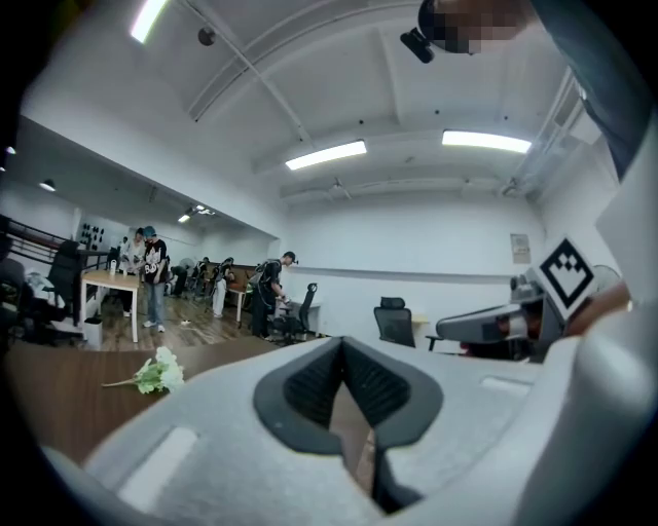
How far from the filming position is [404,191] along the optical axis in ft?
9.44

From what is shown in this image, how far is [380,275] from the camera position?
9.541 feet

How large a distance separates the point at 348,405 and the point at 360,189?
10.939 feet

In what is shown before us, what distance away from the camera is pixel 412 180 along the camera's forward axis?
2419mm

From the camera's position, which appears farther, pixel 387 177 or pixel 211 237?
pixel 211 237

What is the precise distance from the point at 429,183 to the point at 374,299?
247.2 cm

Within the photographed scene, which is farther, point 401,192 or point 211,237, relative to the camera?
point 211,237

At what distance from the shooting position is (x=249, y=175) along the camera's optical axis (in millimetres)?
2740

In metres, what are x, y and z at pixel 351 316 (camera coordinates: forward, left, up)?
(3.013, -0.327, -1.125)

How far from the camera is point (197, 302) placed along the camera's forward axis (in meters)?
3.64

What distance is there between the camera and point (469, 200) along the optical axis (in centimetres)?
234.1

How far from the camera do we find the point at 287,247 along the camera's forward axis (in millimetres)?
3795

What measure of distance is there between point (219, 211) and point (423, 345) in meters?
4.35

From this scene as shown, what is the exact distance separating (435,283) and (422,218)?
1.23 meters

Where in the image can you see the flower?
(158, 375)

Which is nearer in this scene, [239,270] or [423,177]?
[423,177]

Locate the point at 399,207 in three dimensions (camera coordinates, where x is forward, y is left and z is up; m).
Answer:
(2.883, -1.287, 1.083)

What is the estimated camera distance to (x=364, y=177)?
2.79 meters
